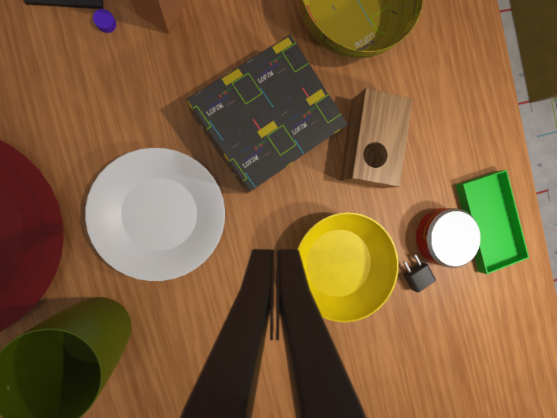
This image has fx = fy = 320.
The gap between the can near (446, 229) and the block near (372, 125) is 0.07 m.
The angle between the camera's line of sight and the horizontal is 80°.
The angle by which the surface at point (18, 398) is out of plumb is 1°.
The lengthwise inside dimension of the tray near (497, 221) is 0.14 m.
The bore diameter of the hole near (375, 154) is 0.03 m.
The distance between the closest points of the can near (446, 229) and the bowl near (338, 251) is 0.05 m.
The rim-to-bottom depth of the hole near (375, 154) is 0.04 m.
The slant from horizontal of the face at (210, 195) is 23°.
